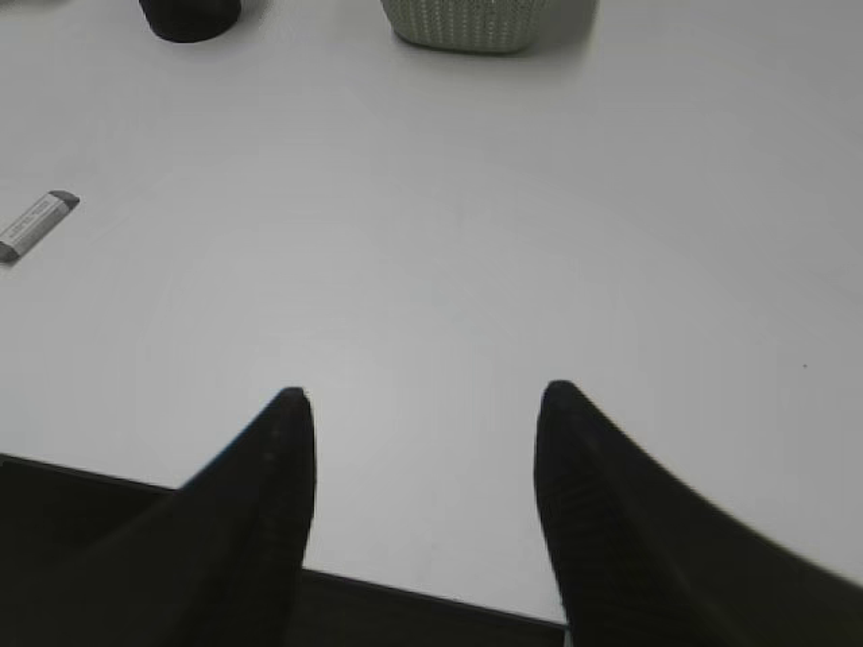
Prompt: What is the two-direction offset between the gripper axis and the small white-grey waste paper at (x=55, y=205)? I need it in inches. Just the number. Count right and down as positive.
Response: (-9.4, 2.1)

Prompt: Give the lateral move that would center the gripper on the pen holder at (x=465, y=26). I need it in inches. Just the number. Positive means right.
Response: 1.4

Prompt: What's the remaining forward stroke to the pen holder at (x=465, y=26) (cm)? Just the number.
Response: 42.8

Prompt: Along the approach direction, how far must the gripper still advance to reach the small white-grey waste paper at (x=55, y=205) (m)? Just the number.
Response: 0.331

